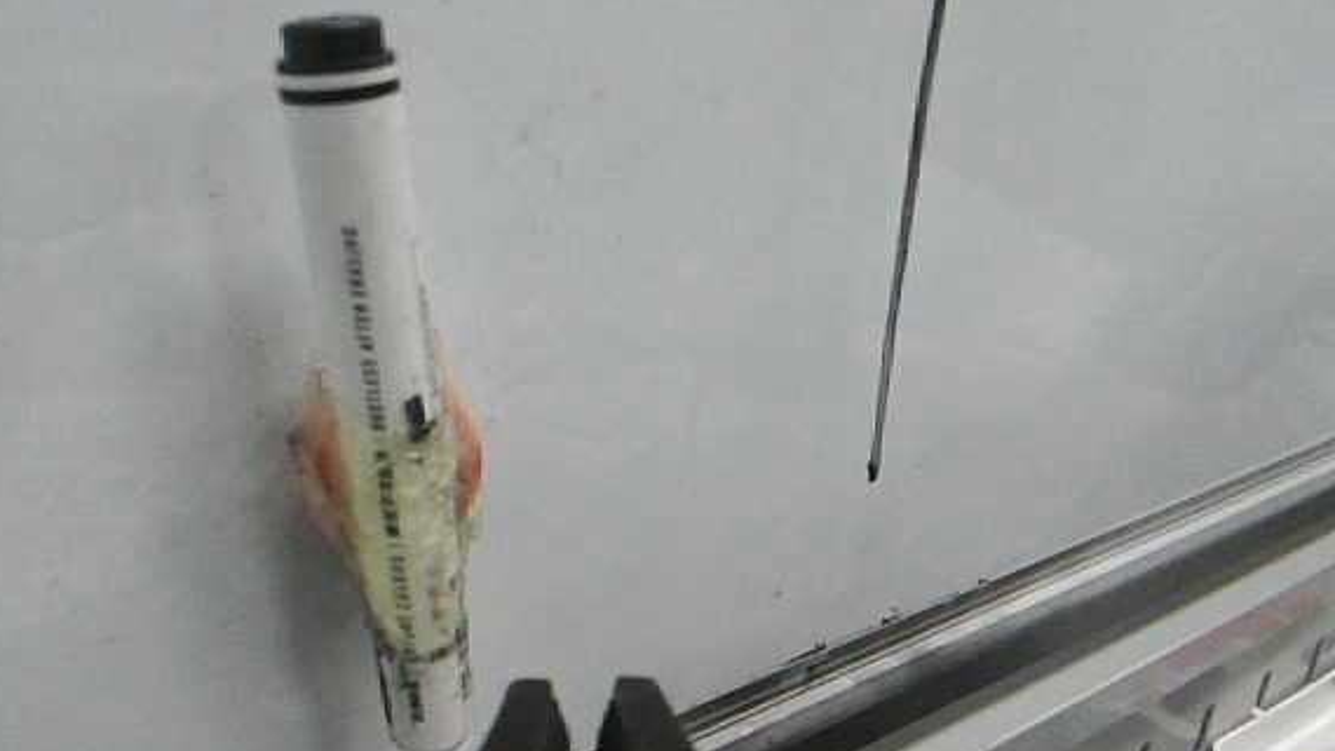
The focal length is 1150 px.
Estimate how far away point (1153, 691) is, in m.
0.367
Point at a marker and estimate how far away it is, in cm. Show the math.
Pixel: (374, 390)
Edges: (355, 17), (398, 746)
Span in the image = √((398 - 355)² + (746 - 17)²) = 730 px
Real span ≈ 10.8 cm
Distance = focal length × real span / span in the image = 1150 × 10.8 / 730 = 17.0 cm
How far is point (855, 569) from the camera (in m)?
0.258
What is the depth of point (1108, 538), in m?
0.316
